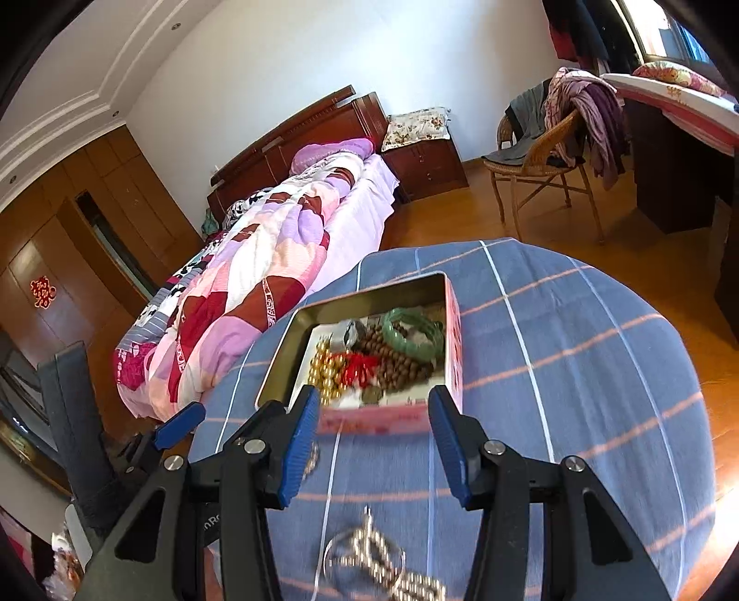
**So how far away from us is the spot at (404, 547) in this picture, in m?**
0.155

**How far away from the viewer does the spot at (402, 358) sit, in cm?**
25.6

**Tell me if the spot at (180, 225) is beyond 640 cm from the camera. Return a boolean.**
false

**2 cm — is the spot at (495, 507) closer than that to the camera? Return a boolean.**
false

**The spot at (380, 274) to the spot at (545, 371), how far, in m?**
0.256

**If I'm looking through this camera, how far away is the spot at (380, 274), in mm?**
393

